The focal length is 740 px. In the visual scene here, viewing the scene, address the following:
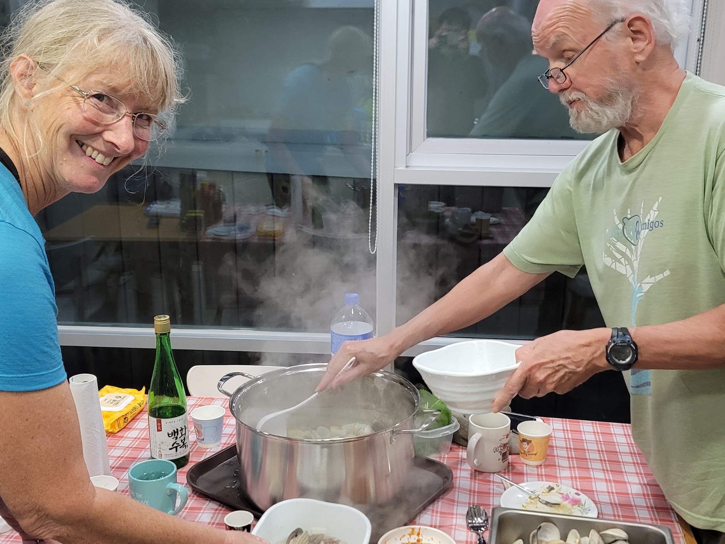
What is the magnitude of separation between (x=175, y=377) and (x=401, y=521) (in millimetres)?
641

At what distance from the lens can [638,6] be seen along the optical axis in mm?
1395

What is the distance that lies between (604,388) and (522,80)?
136 centimetres

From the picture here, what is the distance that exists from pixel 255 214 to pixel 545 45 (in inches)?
74.8

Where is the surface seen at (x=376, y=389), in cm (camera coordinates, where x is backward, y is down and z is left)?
(-160, 26, -3)

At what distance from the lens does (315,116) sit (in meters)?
3.05

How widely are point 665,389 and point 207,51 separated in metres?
2.35

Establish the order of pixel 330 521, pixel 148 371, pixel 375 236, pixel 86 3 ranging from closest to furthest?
pixel 86 3
pixel 330 521
pixel 375 236
pixel 148 371

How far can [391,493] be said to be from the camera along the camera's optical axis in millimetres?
1360

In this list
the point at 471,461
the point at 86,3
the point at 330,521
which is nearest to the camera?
the point at 86,3

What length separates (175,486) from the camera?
137cm

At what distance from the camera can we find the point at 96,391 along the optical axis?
1.53 m

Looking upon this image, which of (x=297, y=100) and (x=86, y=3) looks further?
(x=297, y=100)

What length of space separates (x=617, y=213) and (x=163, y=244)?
2.37 m

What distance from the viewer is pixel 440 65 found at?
113 inches

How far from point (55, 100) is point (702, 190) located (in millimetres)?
1084

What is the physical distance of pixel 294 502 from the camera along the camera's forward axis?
4.25 ft

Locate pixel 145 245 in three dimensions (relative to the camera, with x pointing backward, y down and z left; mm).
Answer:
(-3403, -123, 1002)

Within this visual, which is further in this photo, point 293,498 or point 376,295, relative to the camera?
point 376,295

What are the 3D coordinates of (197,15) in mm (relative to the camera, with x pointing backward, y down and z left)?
(-3044, -1060, 682)

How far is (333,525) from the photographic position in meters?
1.28

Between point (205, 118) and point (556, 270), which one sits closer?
point (556, 270)

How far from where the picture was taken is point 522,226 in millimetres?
2991
